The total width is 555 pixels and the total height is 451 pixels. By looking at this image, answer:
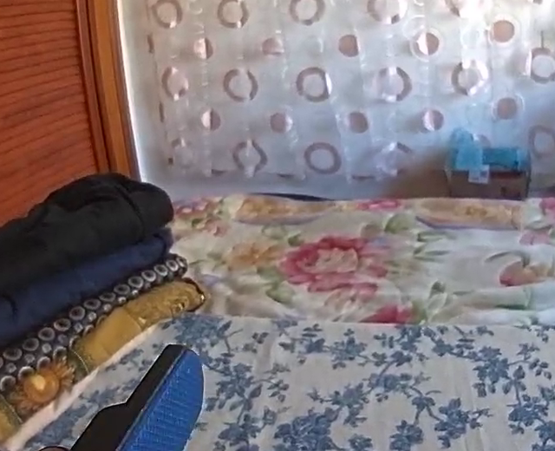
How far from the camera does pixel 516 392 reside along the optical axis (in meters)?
0.39

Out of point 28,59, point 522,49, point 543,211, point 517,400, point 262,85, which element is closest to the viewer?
point 517,400

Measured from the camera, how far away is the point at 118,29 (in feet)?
7.45

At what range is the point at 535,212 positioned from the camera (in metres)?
1.31

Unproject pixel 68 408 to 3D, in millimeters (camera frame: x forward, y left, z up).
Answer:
(447, 198, -165)

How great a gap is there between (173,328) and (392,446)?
28.2cm

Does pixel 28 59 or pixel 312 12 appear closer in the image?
pixel 28 59

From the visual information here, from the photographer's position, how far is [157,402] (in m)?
0.10

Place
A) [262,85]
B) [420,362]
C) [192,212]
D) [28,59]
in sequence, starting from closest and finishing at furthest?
[420,362], [28,59], [192,212], [262,85]

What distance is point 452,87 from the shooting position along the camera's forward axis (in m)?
1.99

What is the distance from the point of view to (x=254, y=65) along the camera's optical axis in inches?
86.11

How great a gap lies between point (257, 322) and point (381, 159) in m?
1.73

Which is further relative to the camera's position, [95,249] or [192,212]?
[192,212]

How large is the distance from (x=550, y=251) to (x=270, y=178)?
1.42m

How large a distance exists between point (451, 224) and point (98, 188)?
3.272 ft

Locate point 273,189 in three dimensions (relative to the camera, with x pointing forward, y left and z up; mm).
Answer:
(2370, 18, 158)

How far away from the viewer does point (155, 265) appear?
0.57 metres

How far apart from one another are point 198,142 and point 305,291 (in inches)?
56.38

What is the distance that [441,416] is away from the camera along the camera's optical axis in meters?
0.38

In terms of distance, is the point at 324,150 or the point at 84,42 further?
the point at 324,150

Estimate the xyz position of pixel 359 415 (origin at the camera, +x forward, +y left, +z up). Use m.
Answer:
(0.402, -0.061, -0.150)

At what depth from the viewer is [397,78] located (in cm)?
203.9

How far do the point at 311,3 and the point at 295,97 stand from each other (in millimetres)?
397
